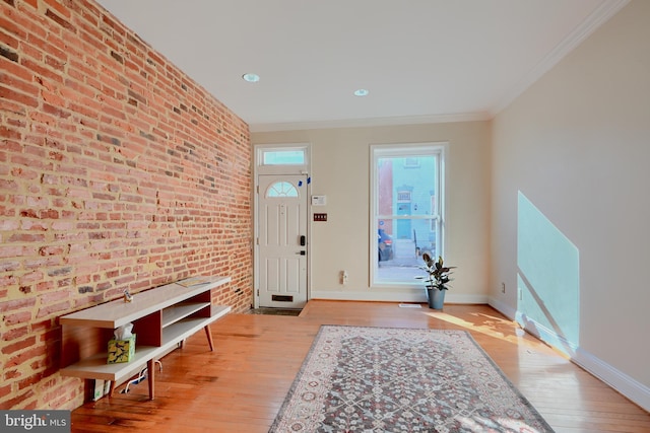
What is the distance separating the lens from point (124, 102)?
6.69ft

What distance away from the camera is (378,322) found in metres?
3.20

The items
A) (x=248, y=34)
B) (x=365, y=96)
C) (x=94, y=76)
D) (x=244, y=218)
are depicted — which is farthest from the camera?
(x=244, y=218)

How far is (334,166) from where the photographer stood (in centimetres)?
420

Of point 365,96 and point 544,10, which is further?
point 365,96

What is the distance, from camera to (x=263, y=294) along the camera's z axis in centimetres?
432

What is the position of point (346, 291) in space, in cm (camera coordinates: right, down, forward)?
(34, 117, 416)

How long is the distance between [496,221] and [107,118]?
4.37 m

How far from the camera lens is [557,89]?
2494 mm

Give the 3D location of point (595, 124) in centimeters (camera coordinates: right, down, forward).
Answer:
(210, -72, 208)

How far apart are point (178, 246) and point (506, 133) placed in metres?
4.08

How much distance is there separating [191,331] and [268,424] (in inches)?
39.8

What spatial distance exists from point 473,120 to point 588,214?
2.22 meters

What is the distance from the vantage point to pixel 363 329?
3.01 meters

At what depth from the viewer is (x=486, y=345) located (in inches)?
103

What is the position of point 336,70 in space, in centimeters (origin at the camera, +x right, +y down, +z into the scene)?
(12, -147, 270)

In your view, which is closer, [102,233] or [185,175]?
[102,233]

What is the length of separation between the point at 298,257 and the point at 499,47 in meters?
3.46

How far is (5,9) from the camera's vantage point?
1354 millimetres

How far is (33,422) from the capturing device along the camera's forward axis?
1406 mm

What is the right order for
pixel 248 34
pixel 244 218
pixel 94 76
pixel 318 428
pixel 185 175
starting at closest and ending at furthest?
pixel 318 428 < pixel 94 76 < pixel 248 34 < pixel 185 175 < pixel 244 218

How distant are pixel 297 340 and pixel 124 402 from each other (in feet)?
4.62

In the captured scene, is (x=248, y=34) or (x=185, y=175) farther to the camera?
(x=185, y=175)
